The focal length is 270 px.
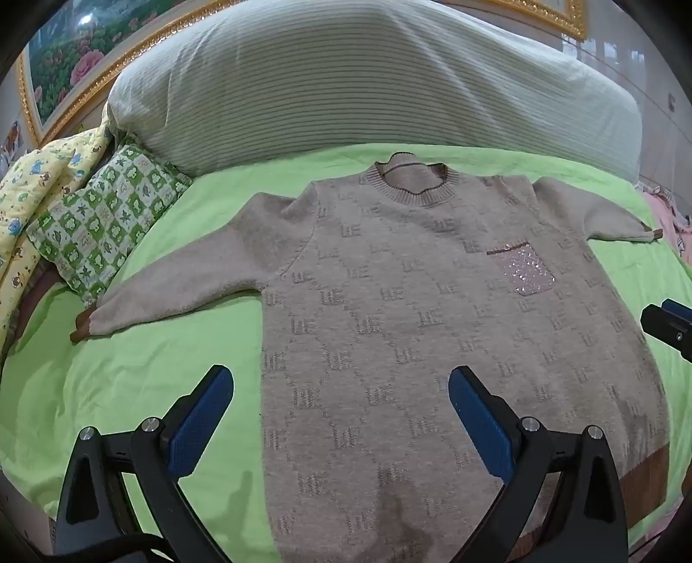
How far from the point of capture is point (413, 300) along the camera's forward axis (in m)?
0.27

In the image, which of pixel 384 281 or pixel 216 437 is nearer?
pixel 216 437

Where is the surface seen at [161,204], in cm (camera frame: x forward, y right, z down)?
(42.2, -35.8, -17.4)

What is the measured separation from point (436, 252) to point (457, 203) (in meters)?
0.12

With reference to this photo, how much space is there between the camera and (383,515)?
14.5 cm

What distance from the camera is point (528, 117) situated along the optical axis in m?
0.38

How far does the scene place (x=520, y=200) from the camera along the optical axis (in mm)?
354

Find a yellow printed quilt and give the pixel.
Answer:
(39, 186)

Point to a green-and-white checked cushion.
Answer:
(104, 225)

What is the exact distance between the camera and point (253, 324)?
0.898 feet

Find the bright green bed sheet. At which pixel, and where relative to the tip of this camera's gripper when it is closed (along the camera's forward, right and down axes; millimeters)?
[130, 390], offset (94, -249, 81)

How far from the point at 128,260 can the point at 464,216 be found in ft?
1.86

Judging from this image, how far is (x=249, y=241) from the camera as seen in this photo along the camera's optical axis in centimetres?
34.2

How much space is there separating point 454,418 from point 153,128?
2.207 feet

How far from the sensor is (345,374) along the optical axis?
22.8 centimetres

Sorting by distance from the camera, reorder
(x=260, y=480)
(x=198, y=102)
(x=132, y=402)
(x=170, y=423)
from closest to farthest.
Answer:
(x=170, y=423), (x=260, y=480), (x=132, y=402), (x=198, y=102)

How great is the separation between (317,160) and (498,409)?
47.3 cm

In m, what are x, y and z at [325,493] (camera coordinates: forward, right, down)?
(0.161, -0.013, 0.153)

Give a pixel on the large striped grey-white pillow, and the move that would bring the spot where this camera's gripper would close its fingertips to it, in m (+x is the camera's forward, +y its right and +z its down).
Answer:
(346, 78), offset (0.217, 0.009, -0.398)

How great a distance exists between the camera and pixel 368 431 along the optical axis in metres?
0.19
